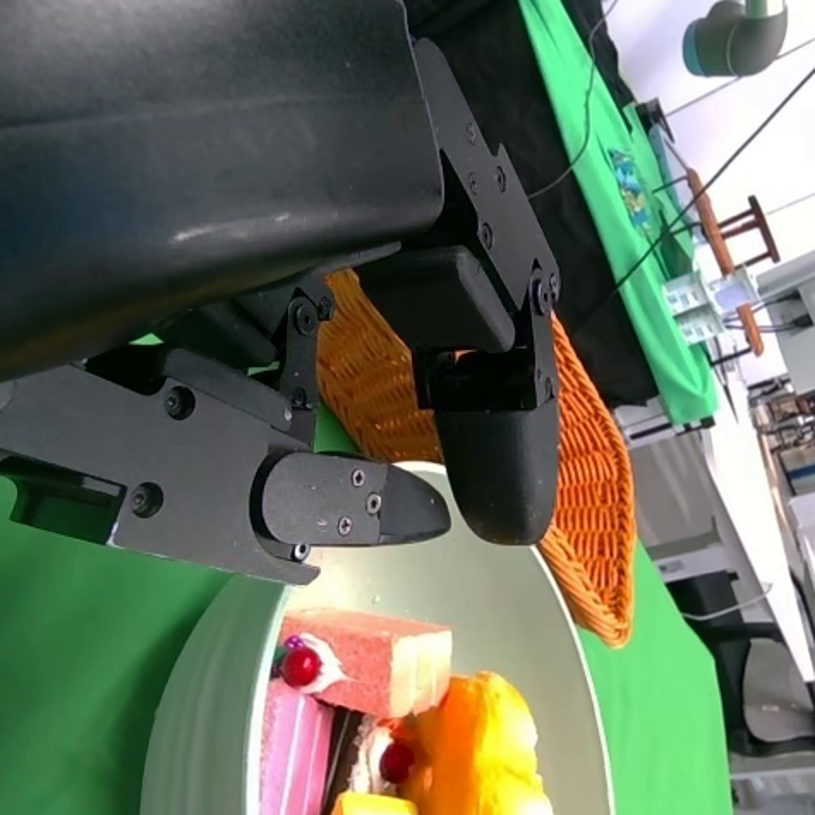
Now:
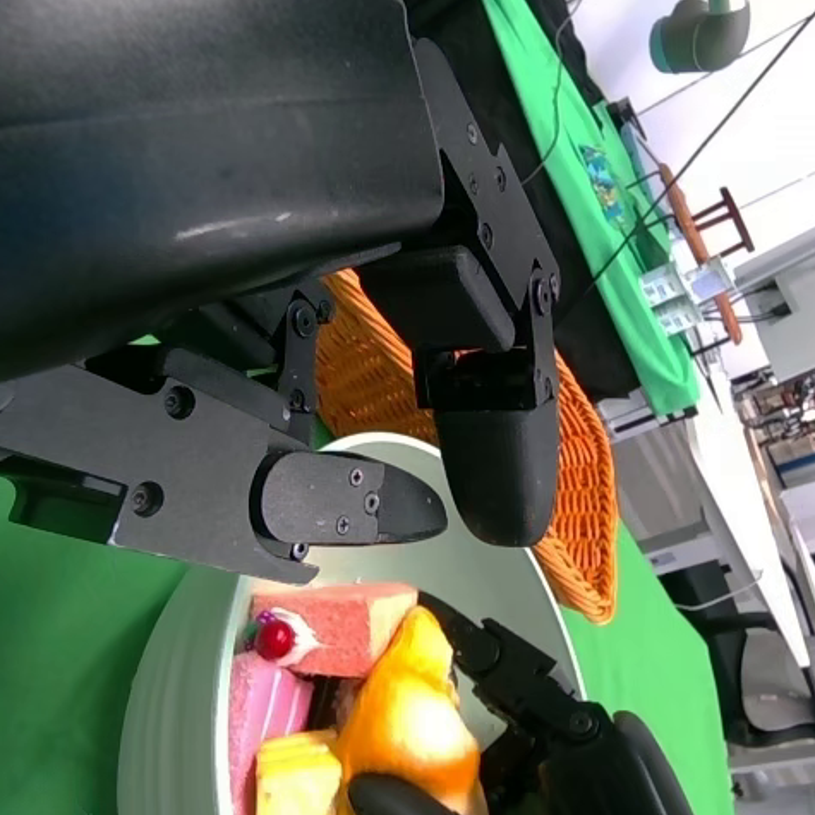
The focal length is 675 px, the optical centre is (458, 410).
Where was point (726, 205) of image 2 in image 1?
[753, 213]
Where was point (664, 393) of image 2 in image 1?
[682, 403]
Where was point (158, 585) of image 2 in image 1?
[184, 602]
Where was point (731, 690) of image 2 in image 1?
[733, 699]
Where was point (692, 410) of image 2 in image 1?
[709, 421]
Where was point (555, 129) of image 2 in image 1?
[585, 132]
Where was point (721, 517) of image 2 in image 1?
[732, 528]
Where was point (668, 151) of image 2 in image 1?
[697, 156]
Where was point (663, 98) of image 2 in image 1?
[692, 100]
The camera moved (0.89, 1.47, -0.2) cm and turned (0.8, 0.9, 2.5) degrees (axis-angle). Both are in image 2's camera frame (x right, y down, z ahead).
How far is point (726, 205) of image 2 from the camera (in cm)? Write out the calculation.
Same point in image 1: (753, 213)
Lens distortion: small
Without the rotation = (753, 213) rotated by (-0.8, -0.9, -2.5) degrees = (731, 212)
Shift in y = 212 - 205 = 7 px, too small to triangulate
Estimated depth ≈ 115.5 cm
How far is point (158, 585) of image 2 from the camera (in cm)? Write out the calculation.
Same point in image 1: (184, 602)
Lens distortion: small
Without the rotation = (184, 602) rotated by (-0.8, -0.9, -2.5) degrees = (179, 626)
Shift in y = 626 - 585 = 41 px
Pixels from centre = 626 - 410 = 216 px
Depth = (focal length × move down - pixels from centre × move ahead) / shift = (675 × 1.47 - 216 × (-0.2)) / 41 = (992.25 - (-43.2)) / 41 = 1035.45 / 41 = 25.3 cm
